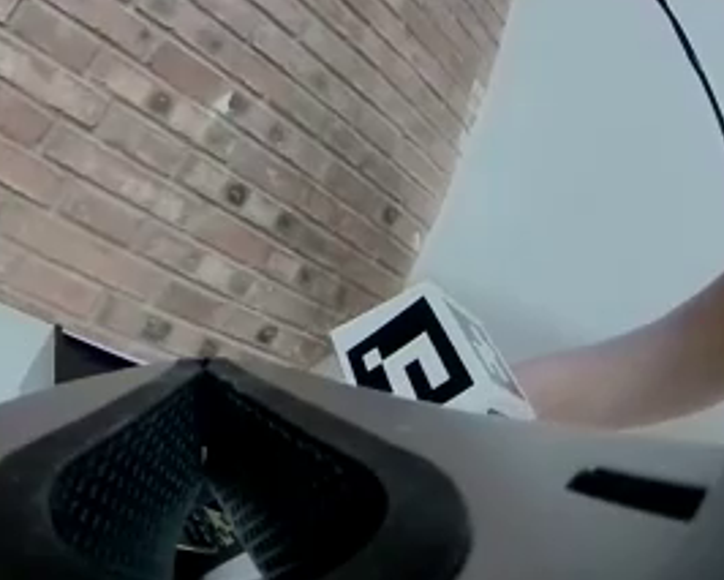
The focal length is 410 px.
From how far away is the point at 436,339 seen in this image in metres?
0.200

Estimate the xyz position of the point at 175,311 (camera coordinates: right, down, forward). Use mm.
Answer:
(-271, 43, 587)

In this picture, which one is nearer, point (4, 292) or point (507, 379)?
point (507, 379)

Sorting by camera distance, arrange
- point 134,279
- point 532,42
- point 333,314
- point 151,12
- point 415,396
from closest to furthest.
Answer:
point 415,396 → point 151,12 → point 134,279 → point 333,314 → point 532,42

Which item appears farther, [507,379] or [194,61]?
[194,61]

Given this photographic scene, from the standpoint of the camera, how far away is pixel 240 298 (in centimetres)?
65.6

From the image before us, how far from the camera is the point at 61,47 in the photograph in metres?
0.344

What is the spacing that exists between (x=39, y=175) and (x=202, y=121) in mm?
240

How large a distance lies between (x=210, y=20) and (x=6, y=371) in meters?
0.521

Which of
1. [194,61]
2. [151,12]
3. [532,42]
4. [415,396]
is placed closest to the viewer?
[415,396]

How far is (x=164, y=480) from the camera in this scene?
8.8cm

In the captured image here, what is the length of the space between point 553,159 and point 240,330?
0.663 meters

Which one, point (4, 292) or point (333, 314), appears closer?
point (4, 292)

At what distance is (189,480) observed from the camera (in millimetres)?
100

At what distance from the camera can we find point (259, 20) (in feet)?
1.678

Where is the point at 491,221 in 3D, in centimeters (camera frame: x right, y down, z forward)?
(25.8, -12.4, 85.2)

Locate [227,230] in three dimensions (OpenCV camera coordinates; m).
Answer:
(-0.198, -0.085, 0.597)

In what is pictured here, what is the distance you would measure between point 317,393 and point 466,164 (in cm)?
89.2

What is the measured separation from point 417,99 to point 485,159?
0.206 meters

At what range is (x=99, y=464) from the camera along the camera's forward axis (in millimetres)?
62

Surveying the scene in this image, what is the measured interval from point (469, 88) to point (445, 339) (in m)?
0.847

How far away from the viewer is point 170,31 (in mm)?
430

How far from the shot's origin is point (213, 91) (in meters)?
0.503
